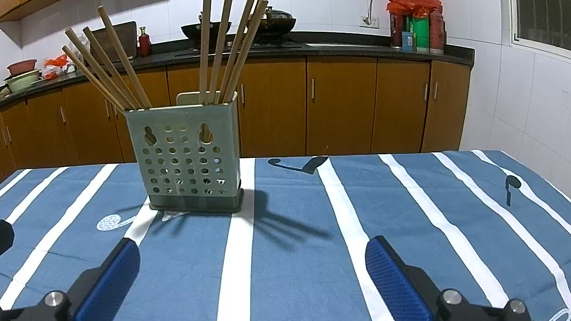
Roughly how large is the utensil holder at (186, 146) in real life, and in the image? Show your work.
Physical size ≈ 15.7 cm
Edge pixels: (179, 93), (188, 211)
Size in the image = sqrt((188 - 179)^2 + (211 - 93)^2) = 118 px
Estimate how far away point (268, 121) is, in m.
1.528
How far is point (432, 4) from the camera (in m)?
1.450
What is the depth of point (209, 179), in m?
0.340
